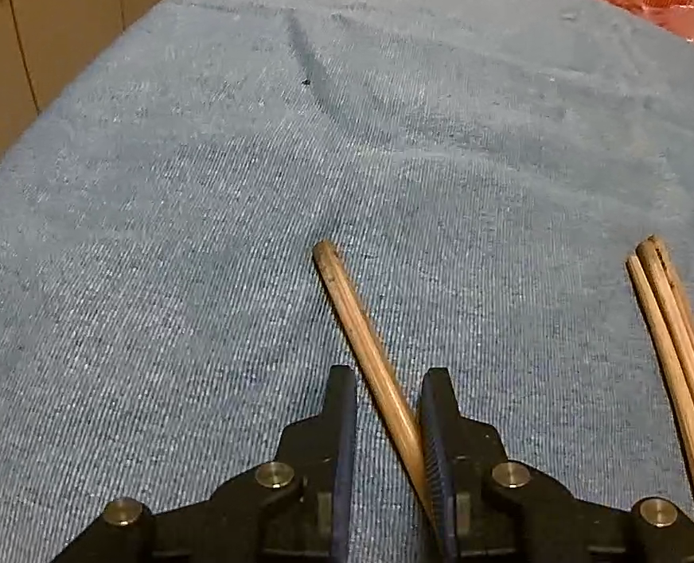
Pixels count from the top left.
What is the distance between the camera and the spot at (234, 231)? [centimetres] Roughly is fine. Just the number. 15
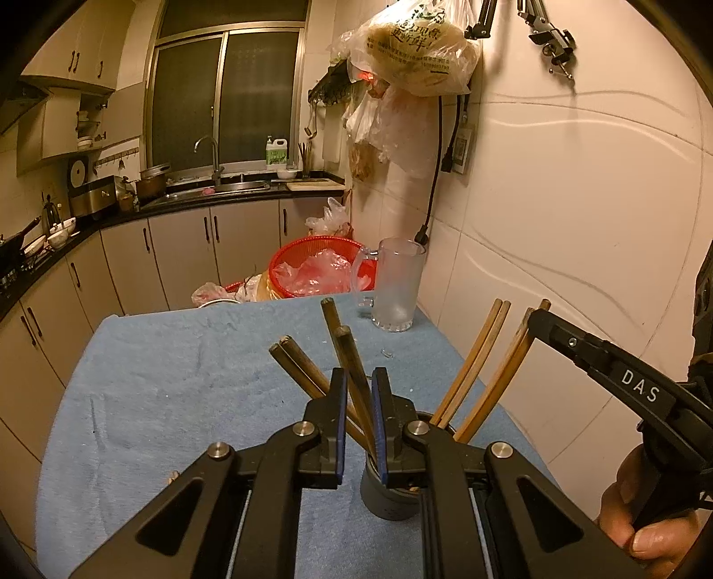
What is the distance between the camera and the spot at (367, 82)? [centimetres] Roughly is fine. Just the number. 61
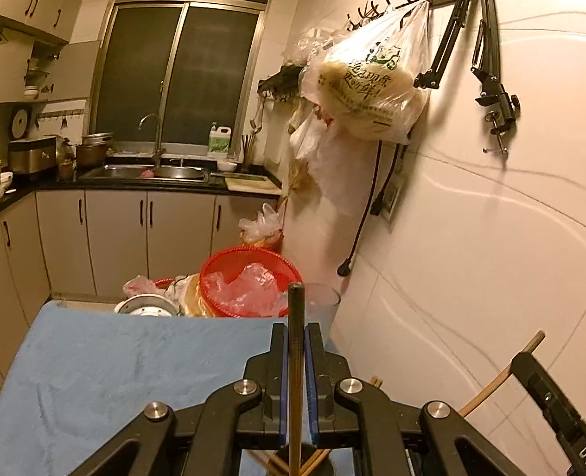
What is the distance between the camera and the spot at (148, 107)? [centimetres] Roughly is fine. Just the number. 166
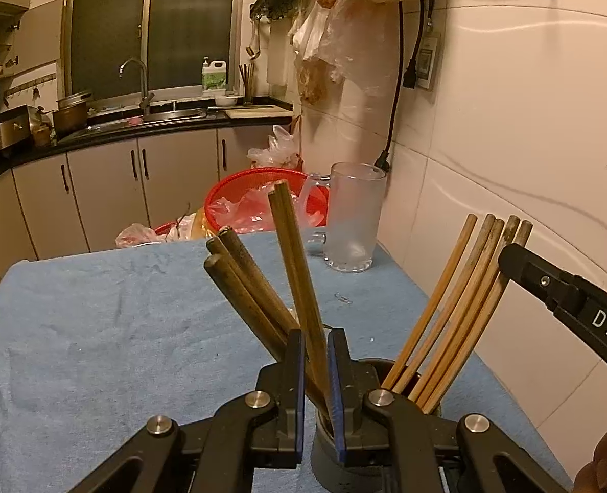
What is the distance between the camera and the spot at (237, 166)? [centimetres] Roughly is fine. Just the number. 140
